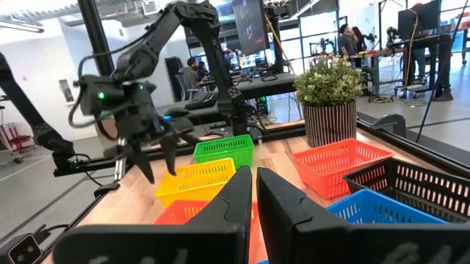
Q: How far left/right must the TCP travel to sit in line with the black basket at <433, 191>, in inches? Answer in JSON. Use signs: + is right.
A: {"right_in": 11.1}
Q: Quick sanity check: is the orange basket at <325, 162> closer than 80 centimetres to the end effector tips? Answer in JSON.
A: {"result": true}
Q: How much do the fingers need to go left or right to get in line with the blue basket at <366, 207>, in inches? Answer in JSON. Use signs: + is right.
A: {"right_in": 6.5}
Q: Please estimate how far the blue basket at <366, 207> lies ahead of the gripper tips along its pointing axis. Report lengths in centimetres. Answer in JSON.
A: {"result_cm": 17.1}
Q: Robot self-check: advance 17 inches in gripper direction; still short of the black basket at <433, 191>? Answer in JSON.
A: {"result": false}
